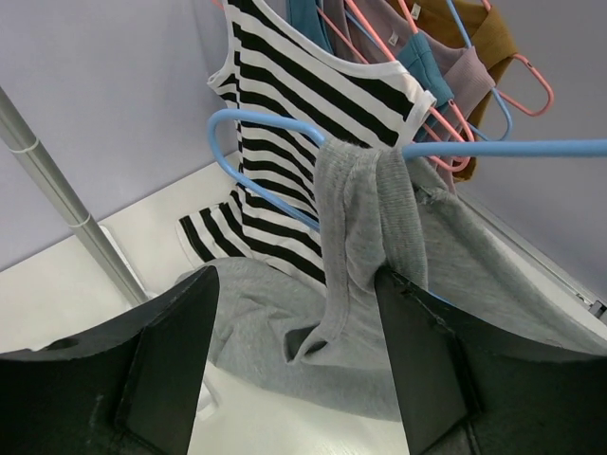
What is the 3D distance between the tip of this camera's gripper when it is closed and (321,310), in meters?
0.392

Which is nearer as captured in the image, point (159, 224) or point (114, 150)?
point (114, 150)

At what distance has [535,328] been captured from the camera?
0.142 metres

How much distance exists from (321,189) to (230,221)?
545mm

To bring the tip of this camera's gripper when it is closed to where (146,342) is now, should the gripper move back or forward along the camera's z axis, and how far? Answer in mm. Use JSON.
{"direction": "back", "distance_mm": 67}

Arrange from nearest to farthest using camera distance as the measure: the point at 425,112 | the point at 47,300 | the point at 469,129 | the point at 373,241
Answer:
the point at 373,241 → the point at 425,112 → the point at 469,129 → the point at 47,300

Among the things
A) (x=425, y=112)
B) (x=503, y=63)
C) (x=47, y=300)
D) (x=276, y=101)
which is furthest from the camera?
(x=47, y=300)

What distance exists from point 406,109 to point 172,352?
0.291m

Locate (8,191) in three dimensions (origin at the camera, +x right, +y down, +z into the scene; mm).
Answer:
(-424, -56, 521)

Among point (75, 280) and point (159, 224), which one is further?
point (159, 224)

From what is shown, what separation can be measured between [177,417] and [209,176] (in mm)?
663

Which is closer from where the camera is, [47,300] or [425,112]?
[425,112]

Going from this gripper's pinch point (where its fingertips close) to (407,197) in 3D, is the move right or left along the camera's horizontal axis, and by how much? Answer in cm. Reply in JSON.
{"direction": "right", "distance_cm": 3.5}

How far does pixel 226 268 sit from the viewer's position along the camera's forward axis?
562mm

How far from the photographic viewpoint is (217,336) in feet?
1.738

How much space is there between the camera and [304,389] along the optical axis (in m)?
0.488

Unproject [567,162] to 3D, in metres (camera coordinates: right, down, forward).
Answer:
(0.411, -0.107, 0.572)

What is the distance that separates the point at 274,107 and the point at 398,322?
1.385ft

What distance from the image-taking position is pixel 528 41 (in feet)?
1.736

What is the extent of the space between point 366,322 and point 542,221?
640 millimetres

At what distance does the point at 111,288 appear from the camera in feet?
1.945

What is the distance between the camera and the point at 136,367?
0.253ft

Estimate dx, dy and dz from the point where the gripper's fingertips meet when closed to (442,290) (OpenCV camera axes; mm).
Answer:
(58, 5, 2)

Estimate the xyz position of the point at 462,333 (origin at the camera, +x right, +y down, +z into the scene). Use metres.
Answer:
(0.036, 0.023, 0.083)

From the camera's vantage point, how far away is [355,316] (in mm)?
168

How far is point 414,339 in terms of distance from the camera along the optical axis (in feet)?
0.342

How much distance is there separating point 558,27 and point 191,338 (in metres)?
0.616
